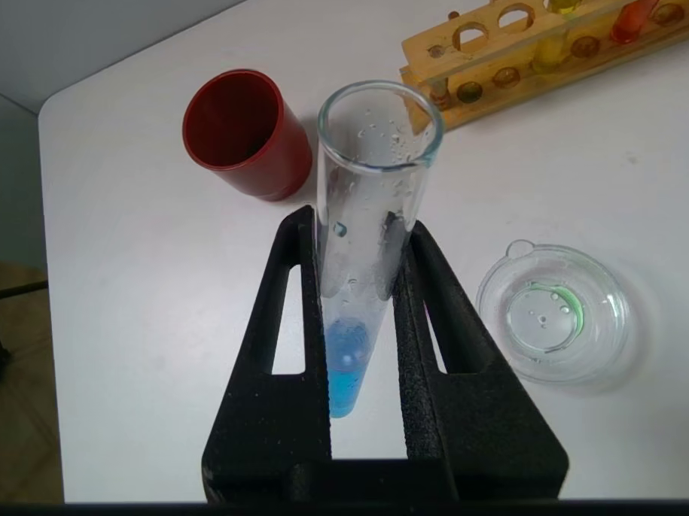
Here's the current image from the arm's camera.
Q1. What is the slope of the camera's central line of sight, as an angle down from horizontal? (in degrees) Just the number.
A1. 71

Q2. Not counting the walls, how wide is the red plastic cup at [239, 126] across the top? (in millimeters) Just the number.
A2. 76

